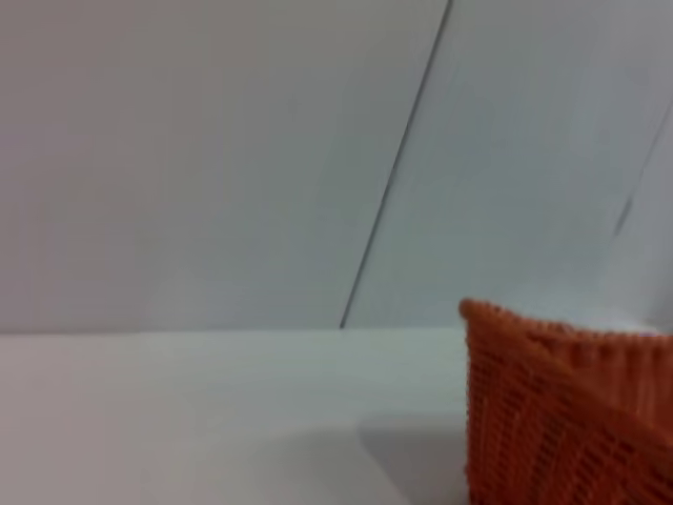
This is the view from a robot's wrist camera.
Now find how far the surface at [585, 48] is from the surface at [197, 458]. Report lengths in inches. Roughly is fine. 18 in
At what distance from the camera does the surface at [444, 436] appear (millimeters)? 487 mm
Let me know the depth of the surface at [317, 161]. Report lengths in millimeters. 490 mm
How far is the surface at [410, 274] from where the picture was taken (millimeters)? 587 mm
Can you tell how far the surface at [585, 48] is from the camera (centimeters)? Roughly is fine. 56 cm
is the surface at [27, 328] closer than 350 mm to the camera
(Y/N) N
